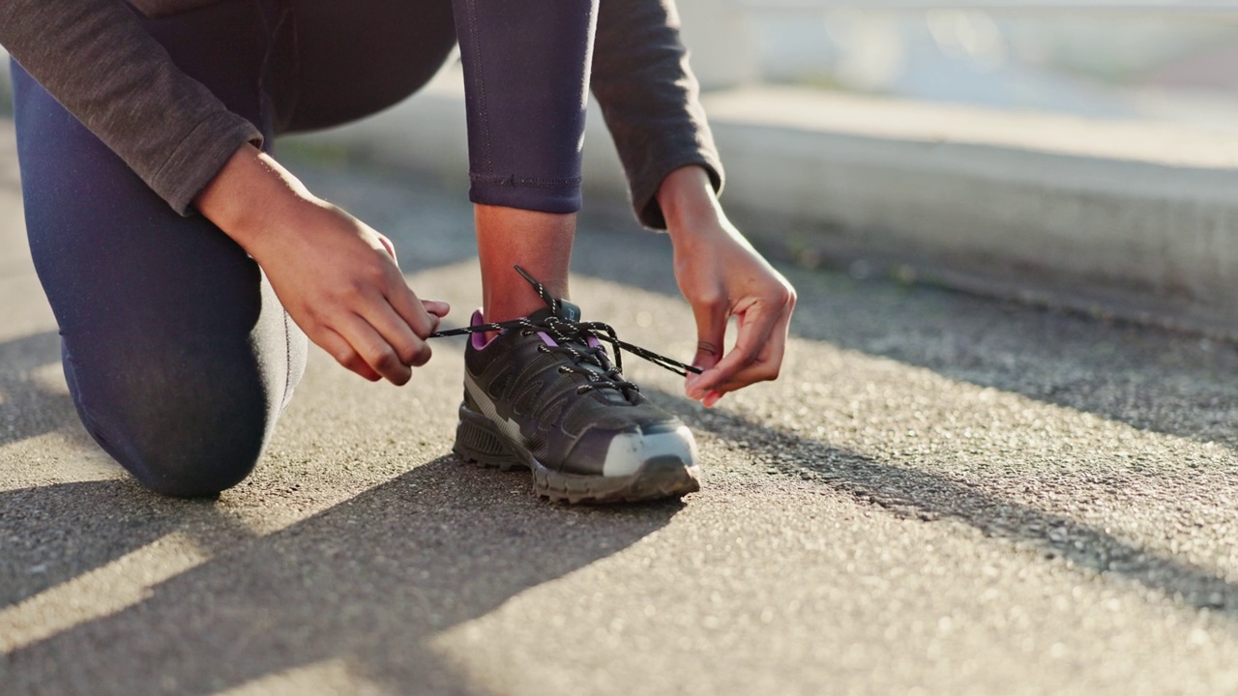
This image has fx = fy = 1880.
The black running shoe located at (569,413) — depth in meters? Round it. Maybe 1.4 meters.
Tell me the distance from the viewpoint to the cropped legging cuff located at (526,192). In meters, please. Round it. 1.5 meters, roughly.
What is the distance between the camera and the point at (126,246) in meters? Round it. That's 1.5 meters.
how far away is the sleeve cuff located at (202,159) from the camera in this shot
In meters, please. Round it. The depth is 1.4 meters.
